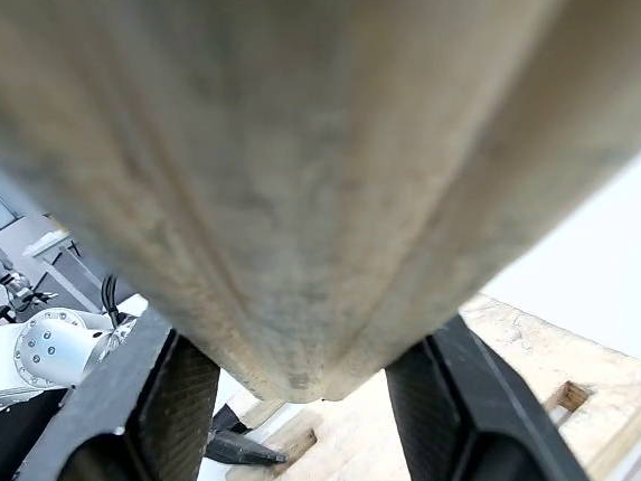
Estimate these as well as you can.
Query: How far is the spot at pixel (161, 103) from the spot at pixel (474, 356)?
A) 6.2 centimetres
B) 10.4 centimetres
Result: A
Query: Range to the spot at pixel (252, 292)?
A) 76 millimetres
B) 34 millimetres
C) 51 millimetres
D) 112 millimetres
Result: C
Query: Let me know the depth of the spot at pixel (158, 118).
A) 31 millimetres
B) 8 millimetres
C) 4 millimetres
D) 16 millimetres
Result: A
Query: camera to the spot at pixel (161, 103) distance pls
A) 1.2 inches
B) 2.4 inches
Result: A
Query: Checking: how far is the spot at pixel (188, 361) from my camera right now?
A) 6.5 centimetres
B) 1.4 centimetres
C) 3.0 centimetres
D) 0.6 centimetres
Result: A
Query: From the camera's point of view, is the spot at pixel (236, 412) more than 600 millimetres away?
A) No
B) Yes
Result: A
